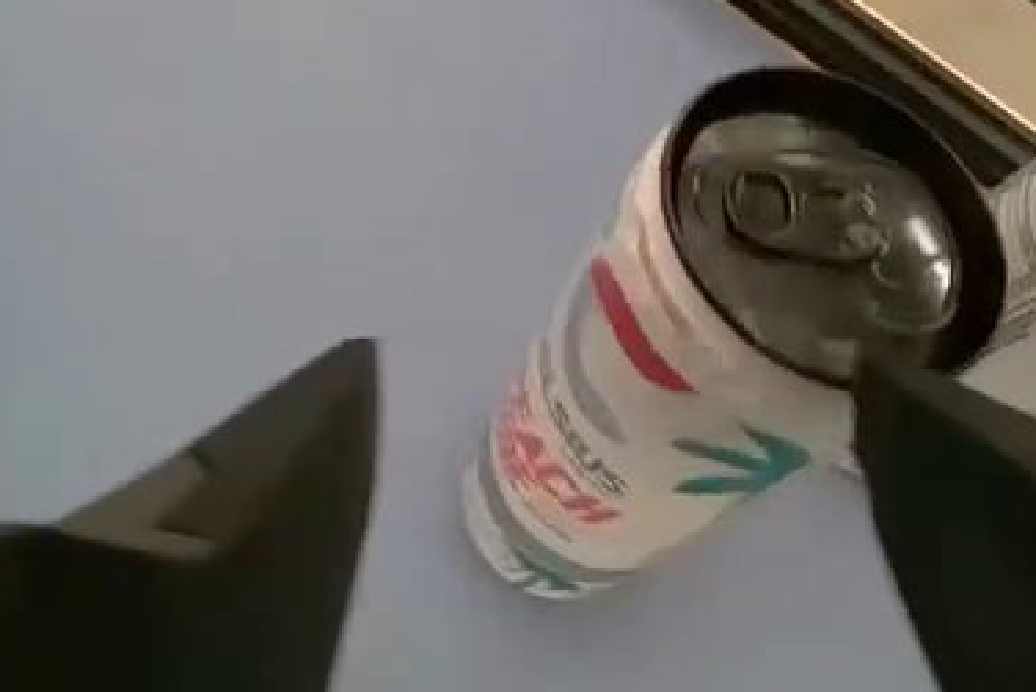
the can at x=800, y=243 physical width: 0.049 m.
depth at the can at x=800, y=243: 0.134 m.
